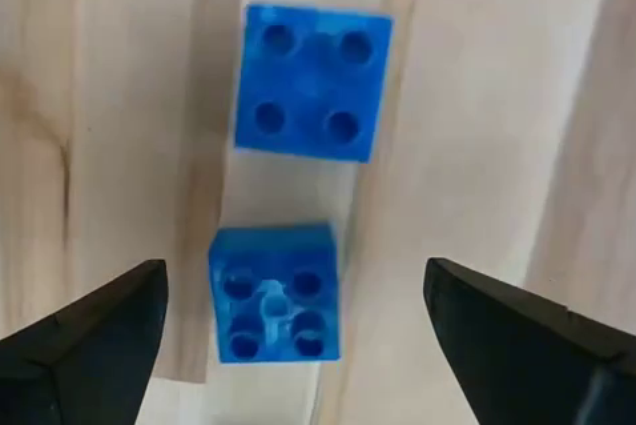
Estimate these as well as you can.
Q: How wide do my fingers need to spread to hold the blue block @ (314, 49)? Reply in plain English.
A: Edge to edge, the blue block @ (314, 49) spans 3.0 centimetres.
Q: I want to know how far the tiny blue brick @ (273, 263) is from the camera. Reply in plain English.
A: Seen from the camera, the tiny blue brick @ (273, 263) lies at a depth of 10.4 centimetres.
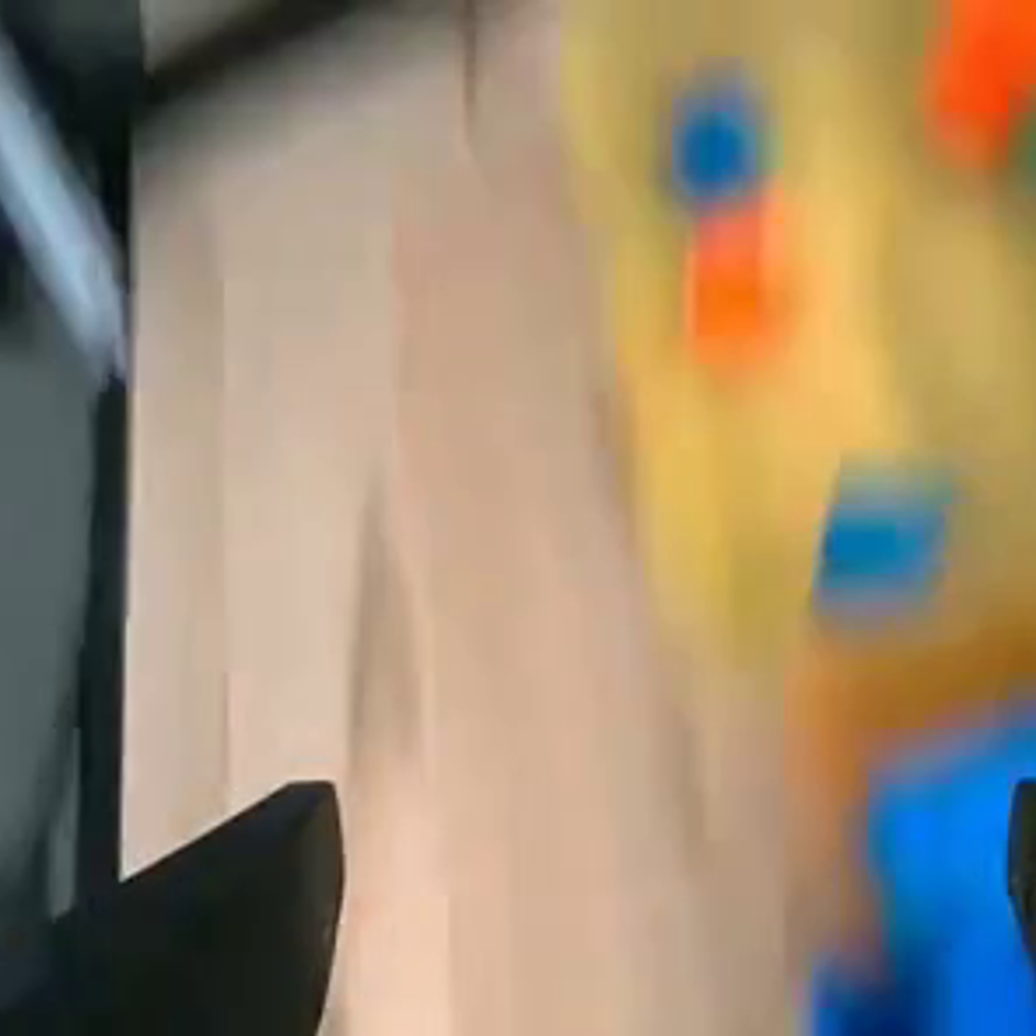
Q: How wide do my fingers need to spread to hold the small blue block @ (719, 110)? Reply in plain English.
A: Edge to edge, the small blue block @ (719, 110) spans 3.4 centimetres.
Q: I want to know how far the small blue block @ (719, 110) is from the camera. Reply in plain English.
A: Seen from the camera, the small blue block @ (719, 110) lies at a depth of 43.8 centimetres.
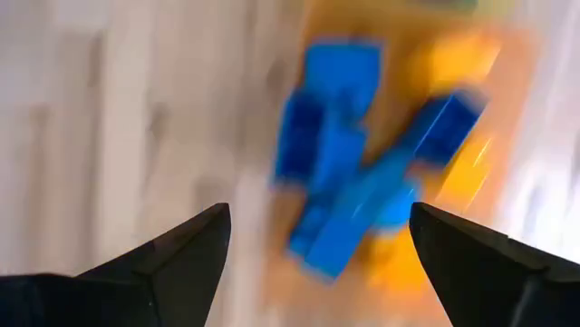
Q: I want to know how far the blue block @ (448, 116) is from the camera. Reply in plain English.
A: Seen from the camera, the blue block @ (448, 116) lies at a depth of 24.2 centimetres.
